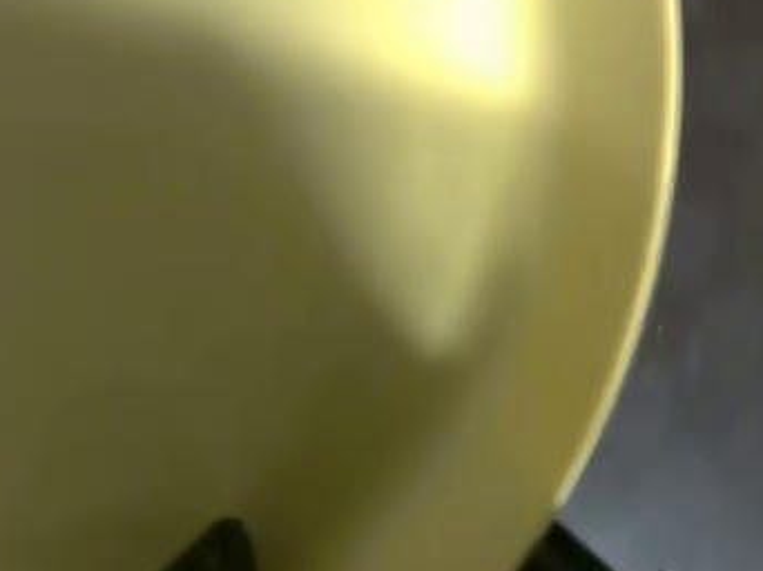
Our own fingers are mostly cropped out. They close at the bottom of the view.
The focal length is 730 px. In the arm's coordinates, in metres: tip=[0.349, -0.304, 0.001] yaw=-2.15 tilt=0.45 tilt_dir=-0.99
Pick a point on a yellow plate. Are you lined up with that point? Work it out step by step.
Yellow plate: at (108, 233)
Going straight down, the gripper lands at: (370, 556)
Gap right in the image ≈ -0.033 m
Gap up in the image ≈ 0.042 m
Image right, in the arm's axes = (cos(yaw), sin(yaw)) = (cos(-2.15), sin(-2.15)) = (-0.547, -0.837)
Image up, in the arm's axes = (-sin(yaw), cos(yaw)) = (0.837, -0.547)
Move = gap right × image right + gap up × image up = -0.033 × (-0.547, -0.837) + 0.042 × (0.837, -0.547) = (0.053, 0.005) m
New position = tip + move = (0.349, -0.304) + (0.053, 0.005) = (0.402, -0.299) m
Distance to move = √(0.053² + 0.005²) = 0.053 m
Lined up (within 0.02 m)? 0.053 ≥ 0.02, so no
